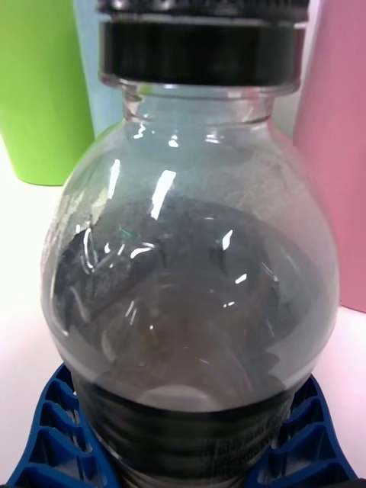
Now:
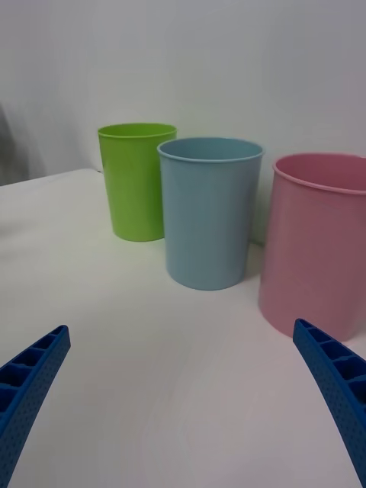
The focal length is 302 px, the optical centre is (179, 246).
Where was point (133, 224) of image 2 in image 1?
[41, 155]
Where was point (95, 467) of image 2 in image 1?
out of view
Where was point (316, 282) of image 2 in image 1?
out of view
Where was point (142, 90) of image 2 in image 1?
out of view
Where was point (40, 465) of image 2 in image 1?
out of view
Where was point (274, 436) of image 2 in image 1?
out of view
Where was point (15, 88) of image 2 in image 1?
out of view
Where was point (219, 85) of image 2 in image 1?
out of view
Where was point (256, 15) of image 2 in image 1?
out of view
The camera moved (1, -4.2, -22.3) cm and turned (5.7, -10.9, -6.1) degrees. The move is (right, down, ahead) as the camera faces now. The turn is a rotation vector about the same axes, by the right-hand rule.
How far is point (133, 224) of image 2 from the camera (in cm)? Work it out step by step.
Match in image 1: (41, 155)
Lens distortion: small
Corrected for the turn = (41, 155) rotated by (-5.7, 10.9, 6.1) degrees = (116, 181)
Shift in y = 181 - 224 = -43 px
Pixels from centre = 181 - 246 = -65 px
Depth = (focal length · move down - pixels from centre · move ahead) / shift = (302 · (-4.2) - (-65) · (-22.3)) / (-43) = (-1268.4 - 1449.5) / (-43) = -2717.9 / (-43) = 63.2 cm
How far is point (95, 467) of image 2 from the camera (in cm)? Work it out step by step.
Match in image 1: out of view, so can't triangulate
Depth by eye ≈ 28.0 cm
